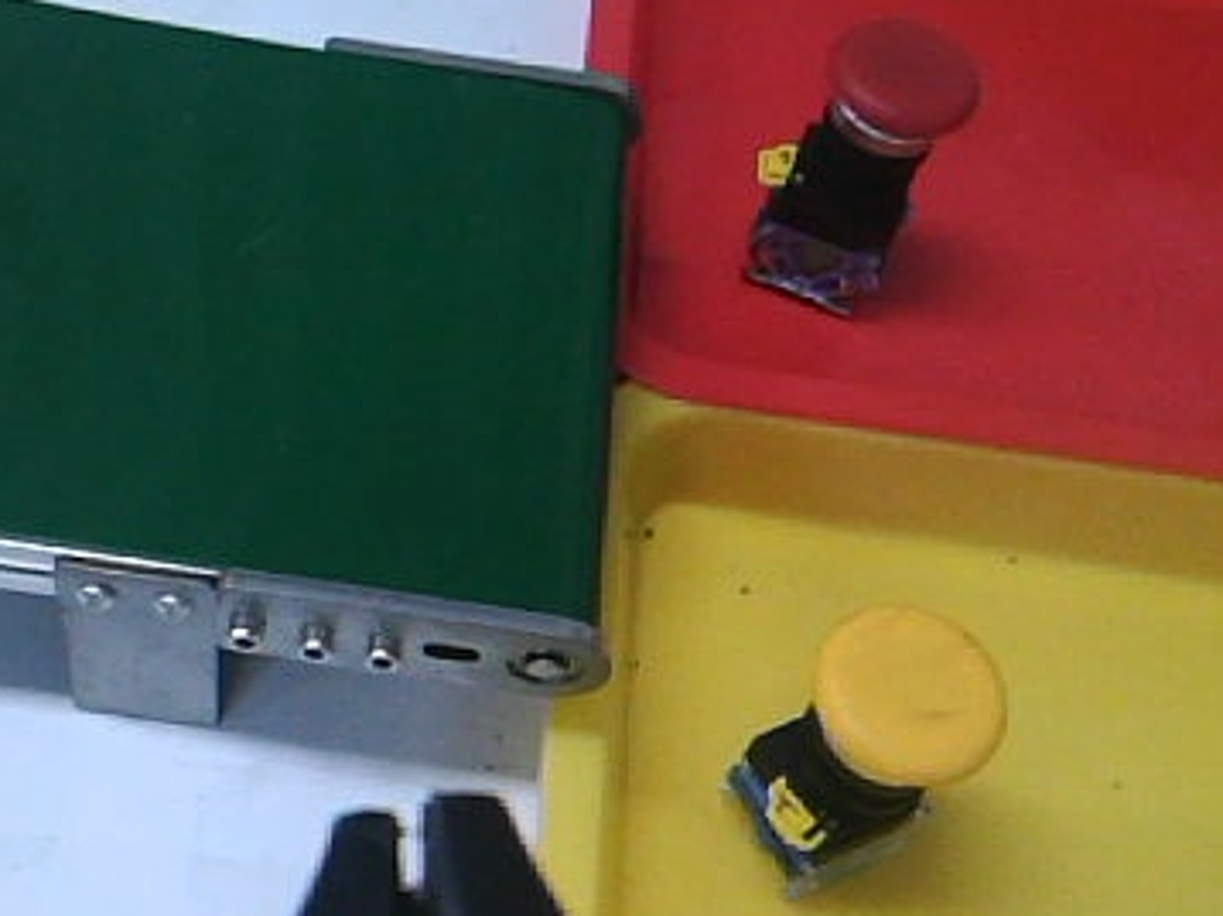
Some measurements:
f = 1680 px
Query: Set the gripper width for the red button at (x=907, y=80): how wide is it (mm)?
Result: About 37 millimetres
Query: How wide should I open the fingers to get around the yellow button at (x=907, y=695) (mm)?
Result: About 37 millimetres
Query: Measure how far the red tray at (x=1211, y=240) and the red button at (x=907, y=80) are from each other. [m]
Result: About 0.145 metres
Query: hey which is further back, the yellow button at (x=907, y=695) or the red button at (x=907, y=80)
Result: The red button
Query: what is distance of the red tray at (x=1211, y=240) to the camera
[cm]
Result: About 50.0 centimetres
